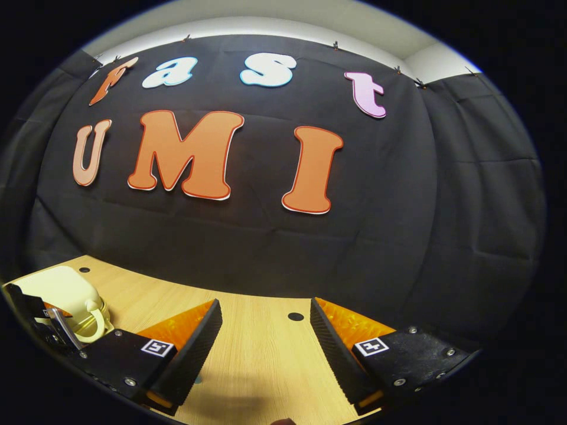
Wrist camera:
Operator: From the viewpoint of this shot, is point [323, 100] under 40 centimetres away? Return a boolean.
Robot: false
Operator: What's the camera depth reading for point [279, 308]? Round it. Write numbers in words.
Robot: fifty-seven centimetres
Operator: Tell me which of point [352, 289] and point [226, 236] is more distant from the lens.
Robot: point [352, 289]
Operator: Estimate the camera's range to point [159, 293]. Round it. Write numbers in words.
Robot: forty-eight centimetres
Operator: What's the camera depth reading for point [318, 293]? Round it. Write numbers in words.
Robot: sixty-one centimetres
